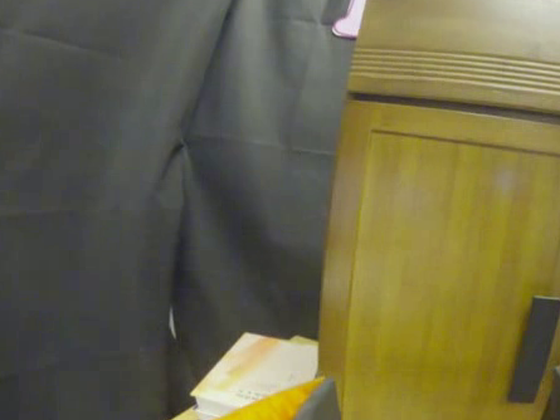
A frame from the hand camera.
Prompt: Note to self: check how much farther the spot at column 97, row 182 is from the camera than the spot at column 535, row 408.
Response: About 0.490 m

Prompt: Given the spot at column 405, row 253 and the spot at column 127, row 191, return the one farther from the camera.
Response: The spot at column 127, row 191

Prompt: What depth would a depth sensor at the camera report for the spot at column 380, row 43?
Response: About 0.325 m

Prompt: What's the range from the camera to the spot at column 375, row 175?
Response: About 0.342 m

Prompt: please estimate depth for the spot at column 509, row 367
Response: About 0.305 m

